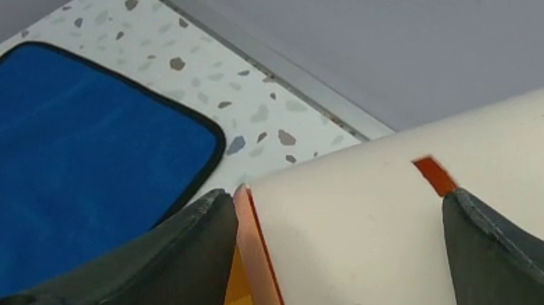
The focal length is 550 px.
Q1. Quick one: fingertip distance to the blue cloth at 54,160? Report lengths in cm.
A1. 40.9cm

